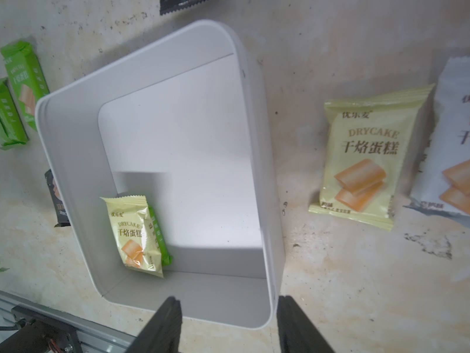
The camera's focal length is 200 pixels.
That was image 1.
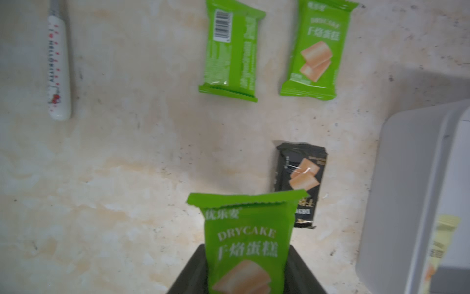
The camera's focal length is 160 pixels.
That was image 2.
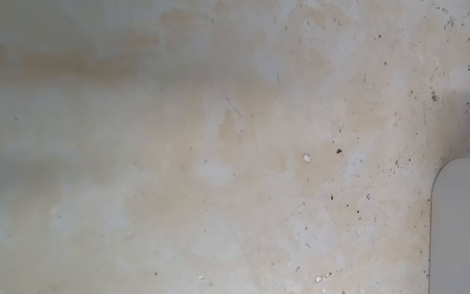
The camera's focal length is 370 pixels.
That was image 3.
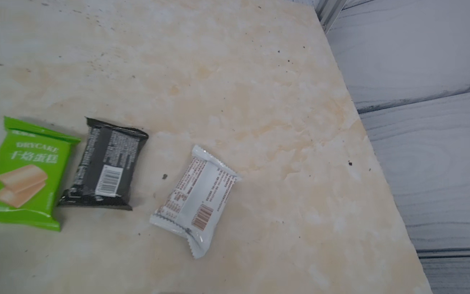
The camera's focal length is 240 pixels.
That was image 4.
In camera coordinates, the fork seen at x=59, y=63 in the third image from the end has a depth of 14.4 centimetres.
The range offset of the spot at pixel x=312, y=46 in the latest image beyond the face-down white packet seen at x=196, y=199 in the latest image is 20.1 centimetres.
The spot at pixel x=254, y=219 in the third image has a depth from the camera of 18.1 centimetres.
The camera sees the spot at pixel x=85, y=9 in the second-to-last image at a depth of 15.3 centimetres.
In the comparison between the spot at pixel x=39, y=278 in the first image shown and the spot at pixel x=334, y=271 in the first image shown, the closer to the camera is the spot at pixel x=334, y=271 in the first image shown.
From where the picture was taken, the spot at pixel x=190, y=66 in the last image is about 30.1 centimetres away.
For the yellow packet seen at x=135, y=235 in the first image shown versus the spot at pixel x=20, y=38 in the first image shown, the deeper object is the spot at pixel x=20, y=38 in the first image shown.
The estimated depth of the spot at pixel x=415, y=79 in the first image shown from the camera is 12.4 centimetres.
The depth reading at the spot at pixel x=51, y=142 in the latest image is 19.6 centimetres.
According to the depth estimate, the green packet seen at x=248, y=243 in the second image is 6.7 centimetres from the camera.
